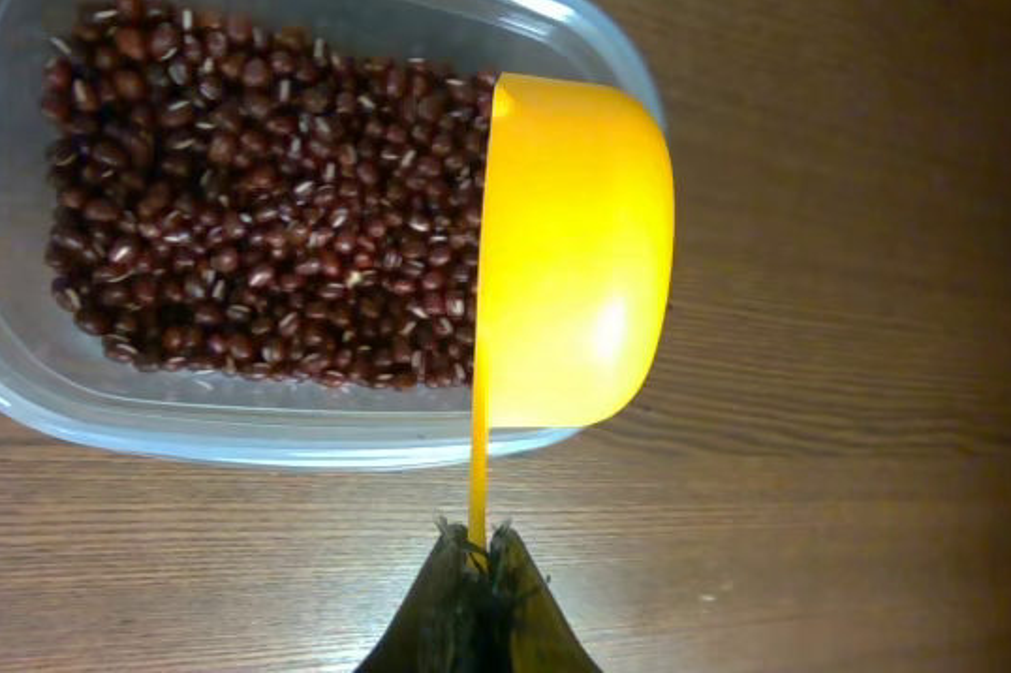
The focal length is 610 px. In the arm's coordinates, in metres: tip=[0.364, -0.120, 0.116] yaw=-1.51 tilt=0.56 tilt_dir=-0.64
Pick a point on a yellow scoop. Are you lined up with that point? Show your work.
Yellow scoop: pixel (577, 177)
Going straight down, the gripper lands at: (407, 481)
Error right in the image ≈ 0.020 m
Error up in the image ≈ 0.062 m
Image right, in the arm's axes = (cos(yaw), sin(yaw)) = (cos(-1.51), sin(-1.51)) = (0.061, -0.998)
Image up, in the arm's axes = (-sin(yaw), cos(yaw)) = (0.998, 0.061)
Move = error right × image right + error up × image up = 0.020 × (0.061, -0.998) + 0.062 × (0.998, 0.061) = (0.063, -0.016) m
Target = tip + move = (0.364, -0.120) + (0.063, -0.016) = (0.427, -0.136) m
Length of the move = √(0.063² + (-0.016)²) = 0.065 m
Lined up (within 0.02 m)? 0.065 ≥ 0.02, so no
